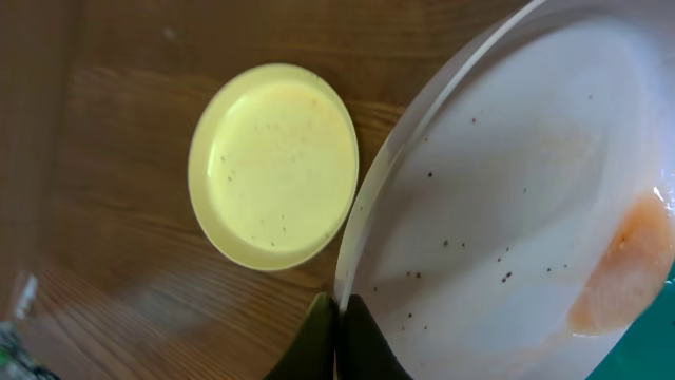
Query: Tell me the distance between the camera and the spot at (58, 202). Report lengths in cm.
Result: 48.5
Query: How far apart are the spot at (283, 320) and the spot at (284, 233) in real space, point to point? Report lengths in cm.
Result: 8.1
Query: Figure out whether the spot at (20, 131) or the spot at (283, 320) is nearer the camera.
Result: spot at (283, 320)
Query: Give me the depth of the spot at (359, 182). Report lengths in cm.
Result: 29.3
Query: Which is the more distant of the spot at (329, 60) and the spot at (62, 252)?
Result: spot at (62, 252)
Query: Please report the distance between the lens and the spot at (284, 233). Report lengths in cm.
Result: 32.2
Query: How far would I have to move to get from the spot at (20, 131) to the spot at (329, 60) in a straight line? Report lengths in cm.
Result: 44.0
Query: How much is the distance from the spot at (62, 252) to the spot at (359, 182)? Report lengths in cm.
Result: 45.3
